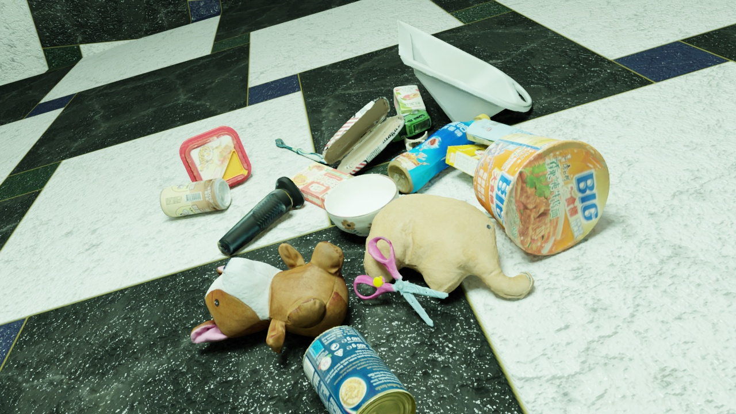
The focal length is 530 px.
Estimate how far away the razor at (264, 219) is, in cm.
87.7
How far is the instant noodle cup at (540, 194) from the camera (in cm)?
69.4
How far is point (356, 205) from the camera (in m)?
0.77
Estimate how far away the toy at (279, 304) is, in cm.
66.1
